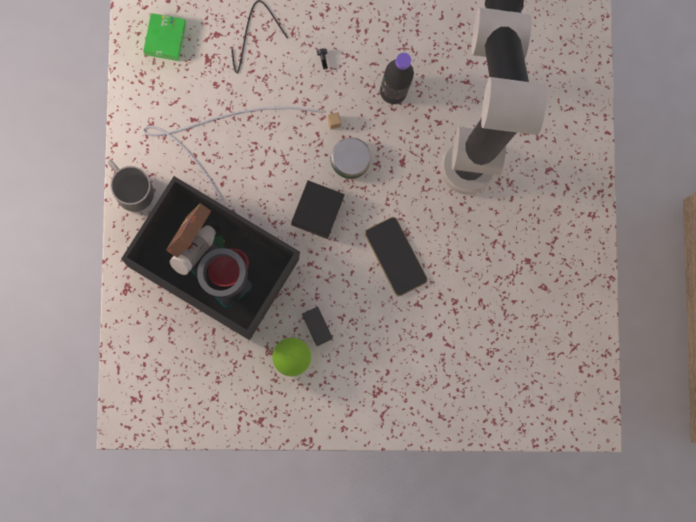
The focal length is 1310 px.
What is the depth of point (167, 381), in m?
2.721
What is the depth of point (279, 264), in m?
2.765
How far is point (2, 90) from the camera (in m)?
3.480
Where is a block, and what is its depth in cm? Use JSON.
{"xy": [317, 326], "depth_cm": 273.4}
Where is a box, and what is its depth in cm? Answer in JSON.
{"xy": [164, 36], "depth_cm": 279.2}
